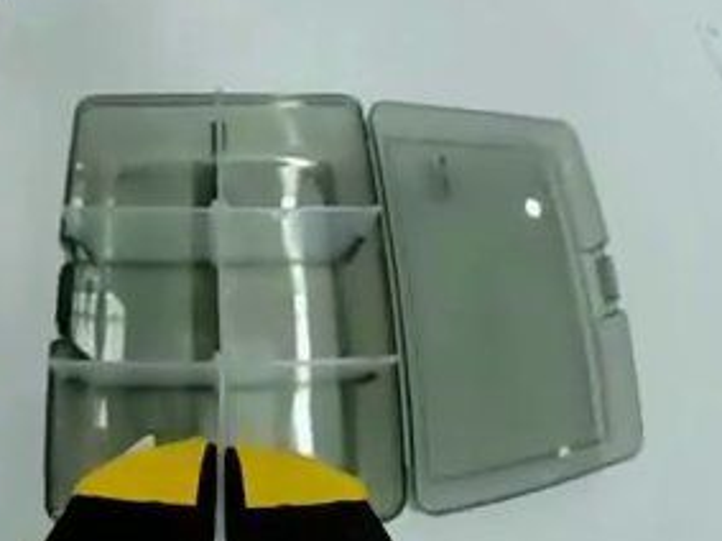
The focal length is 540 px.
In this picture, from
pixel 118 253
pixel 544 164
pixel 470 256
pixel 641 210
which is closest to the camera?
pixel 118 253

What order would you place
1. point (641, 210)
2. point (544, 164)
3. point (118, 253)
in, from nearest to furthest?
point (118, 253)
point (544, 164)
point (641, 210)

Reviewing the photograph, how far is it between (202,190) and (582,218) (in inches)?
6.96

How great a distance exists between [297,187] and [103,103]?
93 millimetres

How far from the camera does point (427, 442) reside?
18.8cm

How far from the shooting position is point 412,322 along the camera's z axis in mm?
203

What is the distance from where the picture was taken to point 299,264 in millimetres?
227

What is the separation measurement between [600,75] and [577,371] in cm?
20.7

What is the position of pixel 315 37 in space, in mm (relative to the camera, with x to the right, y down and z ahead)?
(-21, -126, 274)

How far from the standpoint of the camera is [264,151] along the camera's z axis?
231 mm

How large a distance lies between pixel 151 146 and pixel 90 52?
0.09 meters

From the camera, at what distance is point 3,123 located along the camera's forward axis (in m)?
0.21

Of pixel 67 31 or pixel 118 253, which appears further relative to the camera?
pixel 67 31

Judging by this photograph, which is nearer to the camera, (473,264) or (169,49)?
(473,264)

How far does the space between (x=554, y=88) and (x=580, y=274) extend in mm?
132

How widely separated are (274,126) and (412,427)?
129mm

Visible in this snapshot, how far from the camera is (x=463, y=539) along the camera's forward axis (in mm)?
208

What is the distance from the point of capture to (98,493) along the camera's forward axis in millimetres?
78

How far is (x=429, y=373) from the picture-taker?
199 mm

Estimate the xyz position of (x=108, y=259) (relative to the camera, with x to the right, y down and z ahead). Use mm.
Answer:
(-103, -3, 205)

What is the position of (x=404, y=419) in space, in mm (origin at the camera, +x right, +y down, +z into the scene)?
(16, 49, 175)

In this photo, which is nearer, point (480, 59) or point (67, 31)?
point (67, 31)

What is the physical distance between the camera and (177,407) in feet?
0.64
